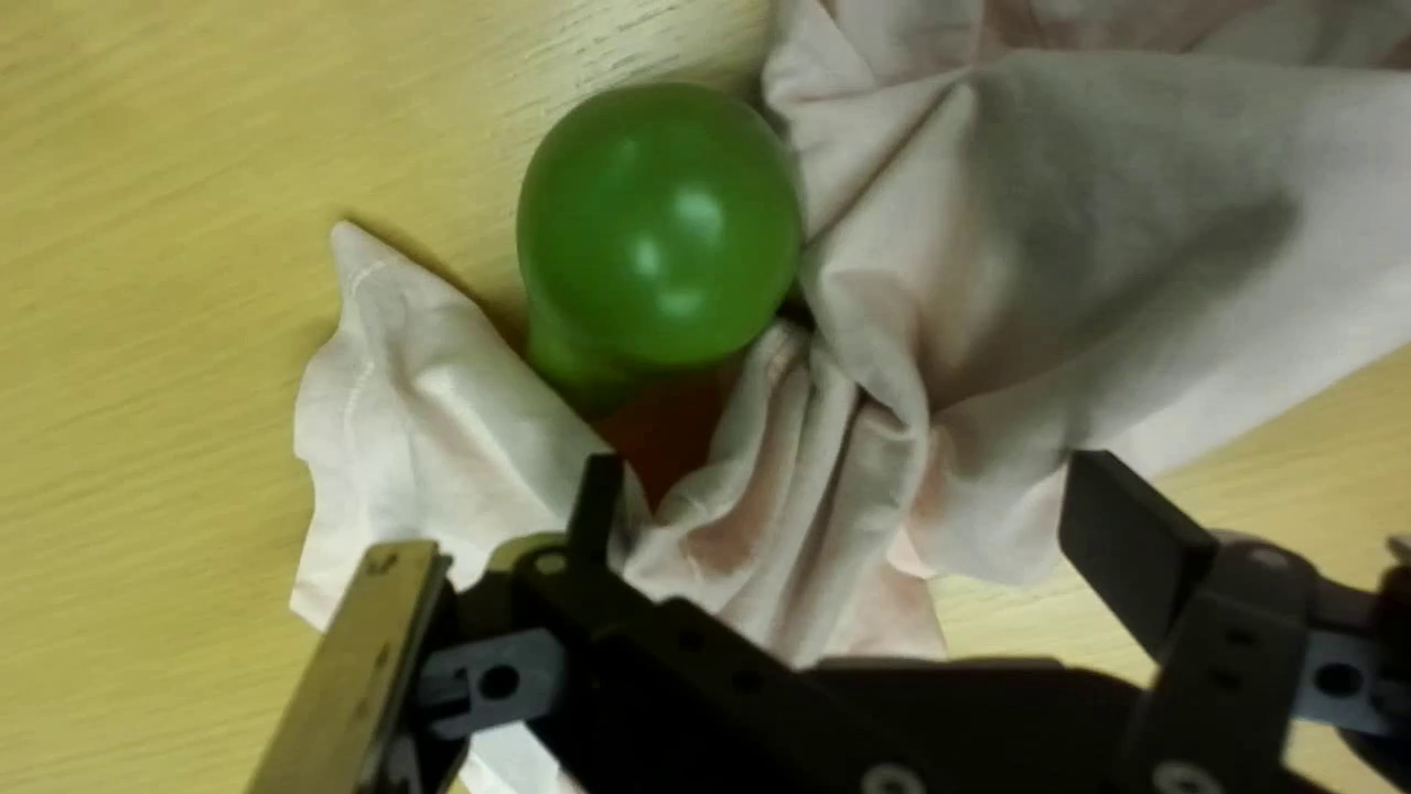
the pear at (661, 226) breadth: 6.2 centimetres.
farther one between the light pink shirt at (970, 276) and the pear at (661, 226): The light pink shirt.
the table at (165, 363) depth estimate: 25.8 centimetres.
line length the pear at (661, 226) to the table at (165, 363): 19.2 centimetres.
